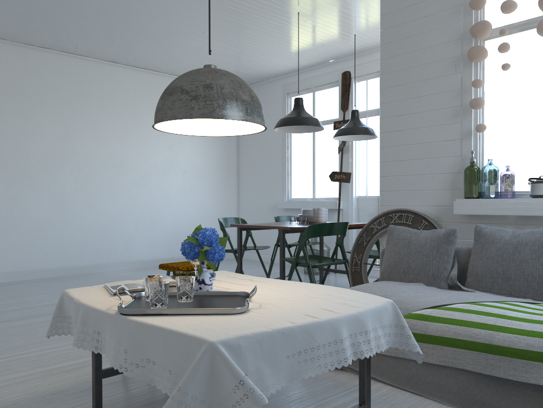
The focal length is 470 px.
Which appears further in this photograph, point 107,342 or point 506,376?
point 506,376

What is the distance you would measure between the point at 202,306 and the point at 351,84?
21.5 ft

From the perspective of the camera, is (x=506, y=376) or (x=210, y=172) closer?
(x=506, y=376)

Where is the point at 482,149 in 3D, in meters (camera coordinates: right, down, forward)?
(1.84, -0.55, 4.10)

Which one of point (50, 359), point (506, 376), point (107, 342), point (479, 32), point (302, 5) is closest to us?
point (107, 342)

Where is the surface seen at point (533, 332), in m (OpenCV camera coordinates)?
(1.42, 0.65, 2.55)

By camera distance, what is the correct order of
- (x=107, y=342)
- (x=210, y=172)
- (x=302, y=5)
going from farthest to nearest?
(x=210, y=172) > (x=302, y=5) > (x=107, y=342)

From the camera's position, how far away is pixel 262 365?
1765 millimetres

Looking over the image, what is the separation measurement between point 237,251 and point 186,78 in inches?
149

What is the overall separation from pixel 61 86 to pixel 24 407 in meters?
6.23

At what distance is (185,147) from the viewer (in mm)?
9337

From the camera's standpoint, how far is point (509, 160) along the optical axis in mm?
3949

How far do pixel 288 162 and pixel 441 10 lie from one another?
5.07m

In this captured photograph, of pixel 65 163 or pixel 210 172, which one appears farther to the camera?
pixel 210 172

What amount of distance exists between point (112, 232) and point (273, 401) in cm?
624

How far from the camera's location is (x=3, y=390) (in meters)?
3.00

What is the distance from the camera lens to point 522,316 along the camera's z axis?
274 cm

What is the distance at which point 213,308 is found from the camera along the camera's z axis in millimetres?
2020

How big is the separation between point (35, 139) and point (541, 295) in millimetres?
7221

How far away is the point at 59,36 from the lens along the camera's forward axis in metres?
6.99

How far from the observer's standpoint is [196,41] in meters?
7.20

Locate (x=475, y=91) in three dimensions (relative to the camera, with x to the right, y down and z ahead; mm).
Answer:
(1781, -1054, 4106)

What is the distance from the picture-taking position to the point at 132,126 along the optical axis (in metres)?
8.57
